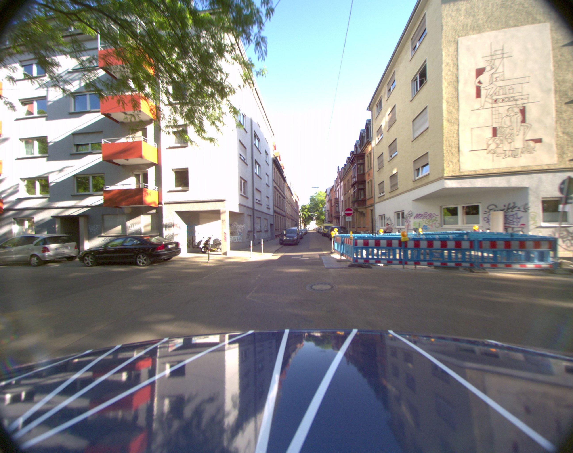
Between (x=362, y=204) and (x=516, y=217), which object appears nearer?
(x=516, y=217)

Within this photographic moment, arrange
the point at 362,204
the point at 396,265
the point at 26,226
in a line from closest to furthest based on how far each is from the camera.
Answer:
the point at 396,265 → the point at 26,226 → the point at 362,204

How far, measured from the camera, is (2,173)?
1408 cm

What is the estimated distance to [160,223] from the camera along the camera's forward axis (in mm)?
12795

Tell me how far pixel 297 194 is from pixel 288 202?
3039 centimetres

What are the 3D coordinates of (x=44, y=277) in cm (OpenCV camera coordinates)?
(-1020, 204, 843)

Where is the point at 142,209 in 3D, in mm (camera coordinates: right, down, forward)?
(-9311, -1218, 12901)

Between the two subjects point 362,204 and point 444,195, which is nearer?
point 444,195

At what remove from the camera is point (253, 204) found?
17.9 metres

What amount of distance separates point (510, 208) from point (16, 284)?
21668mm

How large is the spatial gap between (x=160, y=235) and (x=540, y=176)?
2039 centimetres

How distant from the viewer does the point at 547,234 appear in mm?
9433

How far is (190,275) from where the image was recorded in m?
7.88

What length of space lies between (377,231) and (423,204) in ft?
28.0

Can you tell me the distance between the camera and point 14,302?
219 inches

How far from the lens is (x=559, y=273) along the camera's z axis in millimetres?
6147

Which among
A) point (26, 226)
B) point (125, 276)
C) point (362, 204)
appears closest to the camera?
point (125, 276)

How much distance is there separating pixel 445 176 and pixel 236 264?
38.3 ft

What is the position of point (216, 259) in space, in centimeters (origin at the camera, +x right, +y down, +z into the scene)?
(-410, 178, 1162)

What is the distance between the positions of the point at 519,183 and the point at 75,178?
25.7 metres

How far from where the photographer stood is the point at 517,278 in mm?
6230

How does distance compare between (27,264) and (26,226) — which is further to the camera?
(26,226)

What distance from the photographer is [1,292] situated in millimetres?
6668
